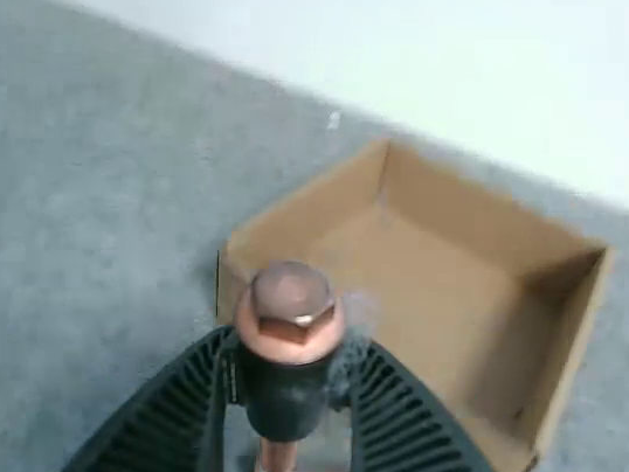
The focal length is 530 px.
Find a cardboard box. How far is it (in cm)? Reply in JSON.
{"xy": [484, 286], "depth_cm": 32.4}
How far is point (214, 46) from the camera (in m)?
0.506
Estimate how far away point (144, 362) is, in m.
0.244
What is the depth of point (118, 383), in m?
0.234
